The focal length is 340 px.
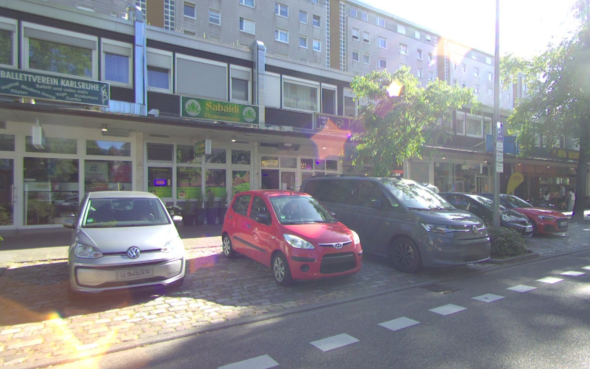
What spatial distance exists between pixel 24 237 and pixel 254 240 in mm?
7405

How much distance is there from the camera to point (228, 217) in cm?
750

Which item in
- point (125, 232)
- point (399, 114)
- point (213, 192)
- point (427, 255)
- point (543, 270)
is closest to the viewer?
point (125, 232)

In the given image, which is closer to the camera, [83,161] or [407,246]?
[407,246]

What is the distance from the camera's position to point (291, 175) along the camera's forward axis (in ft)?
52.0

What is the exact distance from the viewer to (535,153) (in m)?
29.0

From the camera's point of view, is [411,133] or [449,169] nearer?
[411,133]

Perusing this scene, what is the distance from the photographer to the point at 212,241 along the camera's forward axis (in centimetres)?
934

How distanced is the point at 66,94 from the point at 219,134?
545cm

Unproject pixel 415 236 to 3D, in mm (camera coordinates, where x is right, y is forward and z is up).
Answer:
(2292, 6530, -942)

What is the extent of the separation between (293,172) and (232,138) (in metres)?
3.63

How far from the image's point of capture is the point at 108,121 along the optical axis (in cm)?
1075

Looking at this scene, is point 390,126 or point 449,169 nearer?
point 390,126

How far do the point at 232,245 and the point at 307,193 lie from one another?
1.94 m

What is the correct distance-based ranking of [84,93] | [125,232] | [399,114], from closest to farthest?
[125,232] → [84,93] → [399,114]

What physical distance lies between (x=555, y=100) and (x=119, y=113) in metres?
19.6

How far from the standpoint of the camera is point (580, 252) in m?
8.90

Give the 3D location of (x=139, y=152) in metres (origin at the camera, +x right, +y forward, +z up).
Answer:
(-5.70, 12.32, 1.12)

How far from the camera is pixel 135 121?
10.8m

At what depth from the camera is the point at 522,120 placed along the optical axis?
60.3 ft

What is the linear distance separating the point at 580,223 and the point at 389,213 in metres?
13.6

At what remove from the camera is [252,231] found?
6491mm

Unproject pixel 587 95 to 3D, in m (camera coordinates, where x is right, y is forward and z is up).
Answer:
(12.36, 14.87, 3.60)
